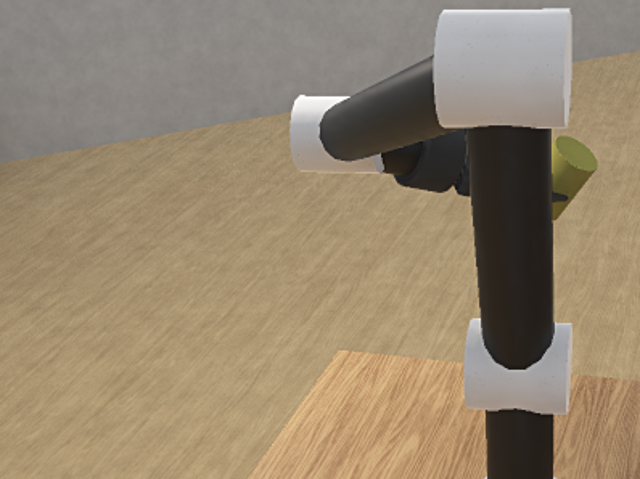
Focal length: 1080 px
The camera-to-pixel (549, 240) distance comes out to 687 mm.
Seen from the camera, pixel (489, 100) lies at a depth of 606 mm.
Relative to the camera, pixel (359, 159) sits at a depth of 940 mm.
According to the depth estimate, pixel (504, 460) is 785 mm from the camera.
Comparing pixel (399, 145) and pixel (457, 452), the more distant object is pixel (457, 452).
